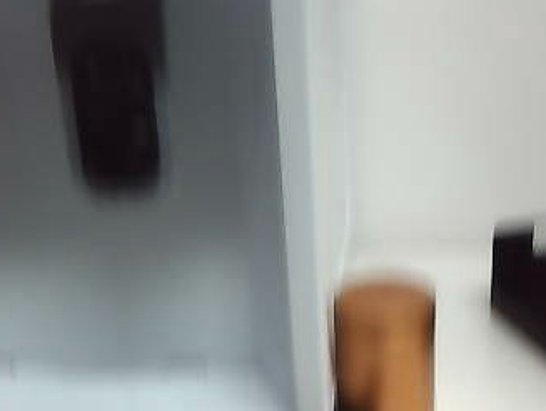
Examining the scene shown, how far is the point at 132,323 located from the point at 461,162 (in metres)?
0.26

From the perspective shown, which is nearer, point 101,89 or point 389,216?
point 101,89

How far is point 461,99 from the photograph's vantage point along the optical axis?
0.50m

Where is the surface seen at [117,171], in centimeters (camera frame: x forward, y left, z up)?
(27.2, 5.6, 1.2)

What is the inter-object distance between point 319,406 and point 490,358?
0.13m

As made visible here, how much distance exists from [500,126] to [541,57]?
48 millimetres

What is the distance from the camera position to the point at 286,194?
0.27 m

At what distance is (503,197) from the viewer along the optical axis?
0.52 meters

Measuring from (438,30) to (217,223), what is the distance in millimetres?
237

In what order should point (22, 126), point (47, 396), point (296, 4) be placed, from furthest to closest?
point (47, 396)
point (22, 126)
point (296, 4)

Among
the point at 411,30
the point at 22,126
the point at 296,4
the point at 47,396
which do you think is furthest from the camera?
the point at 411,30

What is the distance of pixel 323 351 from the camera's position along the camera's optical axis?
0.972ft

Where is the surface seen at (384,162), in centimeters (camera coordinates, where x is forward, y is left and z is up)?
(51.7, -7.6, 2.9)

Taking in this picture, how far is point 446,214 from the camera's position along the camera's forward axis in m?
0.53

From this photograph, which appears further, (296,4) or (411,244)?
(411,244)

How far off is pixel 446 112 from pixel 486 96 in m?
0.03

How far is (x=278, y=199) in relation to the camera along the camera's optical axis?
27.5 centimetres

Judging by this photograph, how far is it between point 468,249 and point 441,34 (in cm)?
14.4

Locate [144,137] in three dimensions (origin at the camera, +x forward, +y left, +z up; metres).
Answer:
(0.270, 0.046, 0.024)

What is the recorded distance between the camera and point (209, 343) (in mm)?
355

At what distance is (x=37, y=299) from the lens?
1.168ft

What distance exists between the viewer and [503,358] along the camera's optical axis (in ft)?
1.29

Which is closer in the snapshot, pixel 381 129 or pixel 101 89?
pixel 101 89
